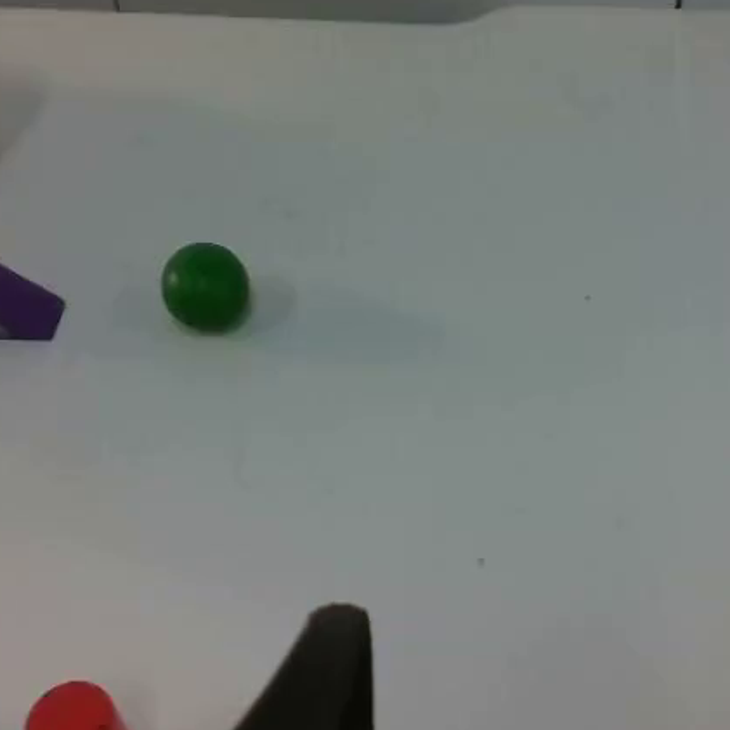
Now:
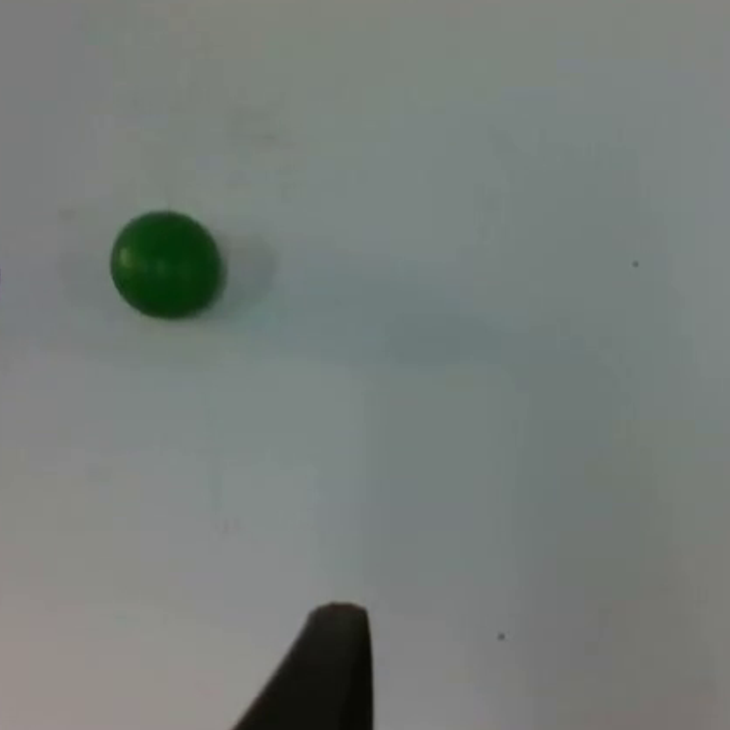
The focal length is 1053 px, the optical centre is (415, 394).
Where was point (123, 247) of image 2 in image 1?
[173, 269]
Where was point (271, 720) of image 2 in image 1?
on the gripper
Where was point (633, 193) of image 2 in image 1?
[586, 253]
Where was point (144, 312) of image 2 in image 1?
[185, 324]
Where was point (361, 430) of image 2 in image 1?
[362, 413]
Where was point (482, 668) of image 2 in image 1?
[464, 585]
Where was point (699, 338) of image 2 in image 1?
[643, 350]
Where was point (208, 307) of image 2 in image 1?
[237, 328]
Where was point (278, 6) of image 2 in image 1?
[302, 132]
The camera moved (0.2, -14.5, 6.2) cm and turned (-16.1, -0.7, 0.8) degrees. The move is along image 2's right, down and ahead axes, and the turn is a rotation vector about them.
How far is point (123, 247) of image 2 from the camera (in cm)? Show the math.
In image 1: (173, 269)
Lens distortion: small
With the camera's turn undone = (173, 269) rotated by (16.1, 0.7, -0.8) degrees = (164, -46)
Shift in y = -46 − 247 = -293 px
Pixels from centre = -46 − 394 = -440 px
Depth = (focal length × move down − pixels from centre × move ahead) ÷ shift = (1053 × (-14.5) − (-440) × 6.2) ÷ (-293) = (-15268.5 − (-2728)) ÷ (-293) = -12540.5 ÷ (-293) = 42.8 cm
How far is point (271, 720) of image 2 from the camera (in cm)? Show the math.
In image 1: it moves with the camera, so can't triangulate
Estimated depth ≈ 8.6 cm
